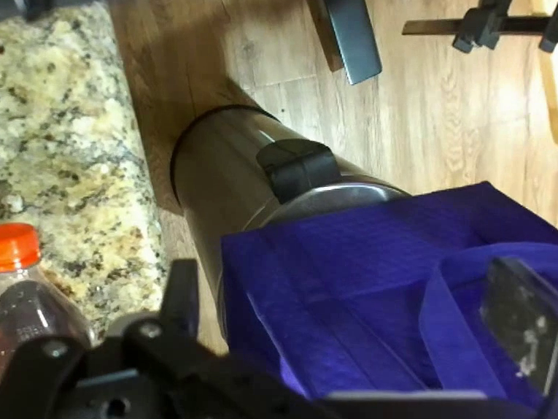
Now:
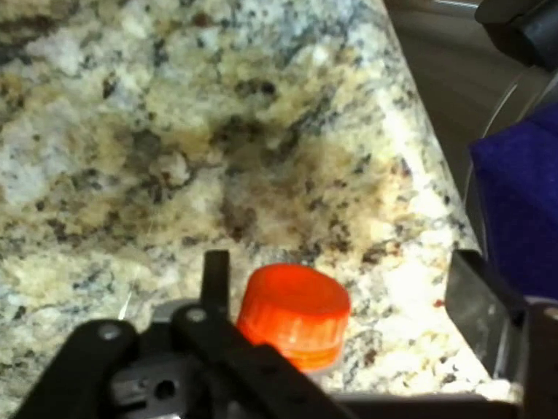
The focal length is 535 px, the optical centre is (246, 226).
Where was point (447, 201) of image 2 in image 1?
[157, 255]
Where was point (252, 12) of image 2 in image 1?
[74, 141]
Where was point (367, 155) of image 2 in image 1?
[119, 222]
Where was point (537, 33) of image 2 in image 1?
[278, 179]
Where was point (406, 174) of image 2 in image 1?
[138, 236]
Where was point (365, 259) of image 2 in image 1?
[109, 276]
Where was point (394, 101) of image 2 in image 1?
[137, 200]
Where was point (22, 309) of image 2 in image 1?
out of view
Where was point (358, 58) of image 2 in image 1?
[122, 175]
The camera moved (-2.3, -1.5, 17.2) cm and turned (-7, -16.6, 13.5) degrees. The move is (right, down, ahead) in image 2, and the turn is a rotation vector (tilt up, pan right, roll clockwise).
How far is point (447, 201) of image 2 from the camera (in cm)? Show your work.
Same point in image 1: (157, 255)
Lens distortion: small
With the camera's turn undone = (157, 255) rotated by (7, 16.6, -13.5) degrees = (313, 191)
Shift in x = 313 - 447 = -134 px
Pixels from centre = 313 - 246 = 67 px
Depth = (focal length · move right - pixels from centre · move ahead) / shift = (535 · (-2.3) - 67 · 17.2) / (-134) = (-1230.5 - 1152.4) / (-134) = -2382.9 / (-134) = 17.8 cm
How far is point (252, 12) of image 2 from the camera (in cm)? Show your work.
Same point in image 1: (74, 141)
Lens distortion: small
With the camera's turn undone = (74, 141) rotated by (7, 16.6, -13.5) degrees = (209, 103)
Shift in y = 103 - 12 = 91 px
Pixels from centre = 103 - 226 = -123 px
Depth = (focal length · move down - pixels from centre · move ahead) / shift = (535 · (-1.5) - (-123) · 17.2) / 91 = (-802.5 - (-2115.6)) / 91 = 1313.1 / 91 = 14.4 cm
